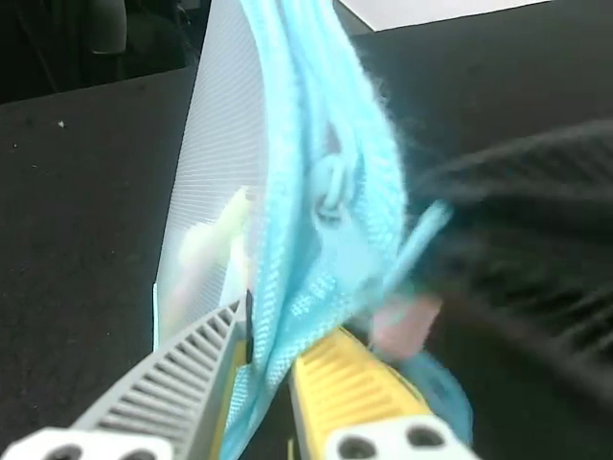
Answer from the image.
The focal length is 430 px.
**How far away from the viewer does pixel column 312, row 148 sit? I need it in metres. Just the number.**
0.103

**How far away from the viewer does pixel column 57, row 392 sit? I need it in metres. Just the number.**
0.243

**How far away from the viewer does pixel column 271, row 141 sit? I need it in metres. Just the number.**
0.102

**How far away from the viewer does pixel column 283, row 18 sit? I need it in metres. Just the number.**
0.110

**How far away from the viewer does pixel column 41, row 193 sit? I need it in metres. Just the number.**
0.337

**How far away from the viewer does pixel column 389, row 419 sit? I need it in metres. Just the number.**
0.078

